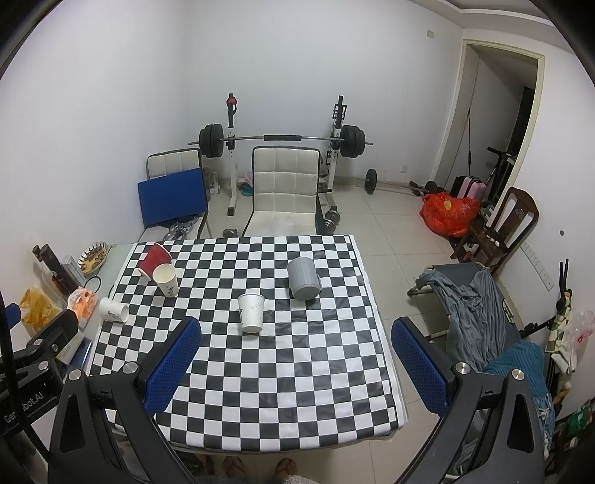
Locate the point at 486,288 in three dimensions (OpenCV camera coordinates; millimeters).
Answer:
(1491, 282, 1330)

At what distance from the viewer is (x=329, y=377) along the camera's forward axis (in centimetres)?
52.7

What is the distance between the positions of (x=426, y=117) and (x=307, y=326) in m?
2.83

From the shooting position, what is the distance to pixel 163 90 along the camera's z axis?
127.4 centimetres

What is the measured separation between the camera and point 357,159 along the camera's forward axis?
8.275ft

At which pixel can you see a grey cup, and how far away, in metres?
(304,277), 0.657 metres

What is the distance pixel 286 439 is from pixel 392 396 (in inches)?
11.51

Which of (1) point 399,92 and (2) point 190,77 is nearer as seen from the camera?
(2) point 190,77

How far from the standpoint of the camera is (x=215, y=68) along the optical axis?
1587 mm

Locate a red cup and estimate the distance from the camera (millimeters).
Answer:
(154, 258), 682 millimeters

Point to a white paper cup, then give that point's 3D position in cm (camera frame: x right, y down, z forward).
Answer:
(251, 311), at (-11.9, 15.7, 58.9)

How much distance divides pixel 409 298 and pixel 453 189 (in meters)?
2.13

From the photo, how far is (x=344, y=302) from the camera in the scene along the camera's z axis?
69.7cm

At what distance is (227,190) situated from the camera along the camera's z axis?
8.324 feet

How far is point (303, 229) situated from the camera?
4.661 ft

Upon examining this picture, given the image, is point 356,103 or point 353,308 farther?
point 356,103

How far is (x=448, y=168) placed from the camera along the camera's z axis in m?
2.56

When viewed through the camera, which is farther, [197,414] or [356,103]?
[356,103]

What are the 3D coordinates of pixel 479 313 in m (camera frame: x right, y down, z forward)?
(1.325, 0.441, 1.221)

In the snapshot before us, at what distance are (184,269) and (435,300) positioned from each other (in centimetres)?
177.8
